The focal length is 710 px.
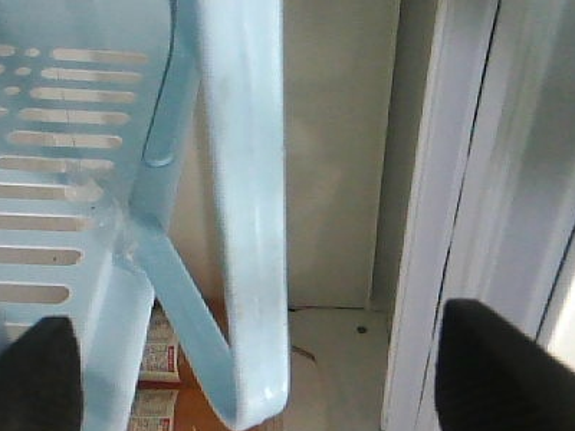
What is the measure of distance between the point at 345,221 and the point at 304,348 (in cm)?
12.7

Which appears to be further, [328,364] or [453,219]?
[328,364]

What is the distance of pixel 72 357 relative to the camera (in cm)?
10.5

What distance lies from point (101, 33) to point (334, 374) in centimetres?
38.6

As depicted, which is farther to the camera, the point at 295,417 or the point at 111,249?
the point at 295,417

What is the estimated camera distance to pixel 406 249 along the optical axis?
422 mm

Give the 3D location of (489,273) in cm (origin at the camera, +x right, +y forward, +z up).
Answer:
(5.7, 20.5, -1.6)

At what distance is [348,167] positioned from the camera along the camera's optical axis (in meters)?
0.594

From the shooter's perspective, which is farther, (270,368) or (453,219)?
(453,219)

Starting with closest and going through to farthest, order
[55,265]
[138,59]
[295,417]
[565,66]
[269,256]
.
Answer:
1. [269,256]
2. [565,66]
3. [55,265]
4. [138,59]
5. [295,417]

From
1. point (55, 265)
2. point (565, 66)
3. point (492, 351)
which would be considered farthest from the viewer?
point (55, 265)

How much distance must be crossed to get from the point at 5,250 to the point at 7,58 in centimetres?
15.0

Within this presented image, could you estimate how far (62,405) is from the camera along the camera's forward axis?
10.2cm

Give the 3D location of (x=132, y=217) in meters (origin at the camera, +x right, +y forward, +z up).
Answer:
(-0.056, 0.256, -0.001)

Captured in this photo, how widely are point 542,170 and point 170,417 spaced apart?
0.449 m

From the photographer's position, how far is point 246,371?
0.500 feet

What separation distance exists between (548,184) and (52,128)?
0.688ft

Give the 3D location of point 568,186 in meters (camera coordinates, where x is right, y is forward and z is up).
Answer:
(0.067, 0.173, 0.007)

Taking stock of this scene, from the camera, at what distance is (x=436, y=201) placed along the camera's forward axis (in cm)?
39.9

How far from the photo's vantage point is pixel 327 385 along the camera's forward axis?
2.063 feet

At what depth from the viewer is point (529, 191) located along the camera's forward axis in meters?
0.184

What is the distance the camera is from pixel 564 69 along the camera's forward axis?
0.576 feet

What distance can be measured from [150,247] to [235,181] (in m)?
0.132
